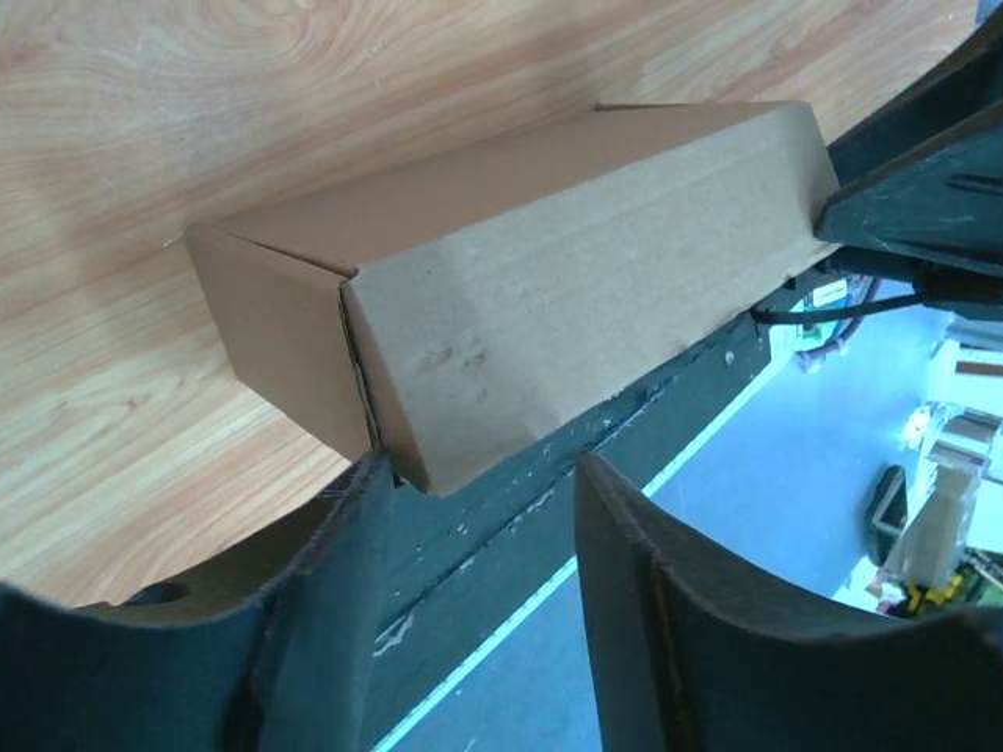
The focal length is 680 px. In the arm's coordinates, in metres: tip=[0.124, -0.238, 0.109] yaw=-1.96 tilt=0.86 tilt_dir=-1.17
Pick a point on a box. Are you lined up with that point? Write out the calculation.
Box: at (549, 300)
Spot straight below the gripper: (480, 461)
Gap right in the picture ≈ 0.023 m
Gap up in the picture ≈ 0.032 m
Picture right, in the arm's axes = (cos(yaw), sin(yaw)) = (cos(-1.96), sin(-1.96)) = (-0.379, -0.925)
Picture up, in the arm's axes = (-sin(yaw), cos(yaw)) = (0.925, -0.379)
Move = gap right · picture right + gap up · picture up = 0.023 · (-0.379, -0.925) + 0.032 · (0.925, -0.379) = (0.021, -0.033) m
Target = tip + move = (0.124, -0.238) + (0.021, -0.033) = (0.145, -0.271) m
Length of the move = √(0.021² + (-0.033)²) = 0.039 m
Lined up (within 0.02 m)? 0.039 ≥ 0.02, so no
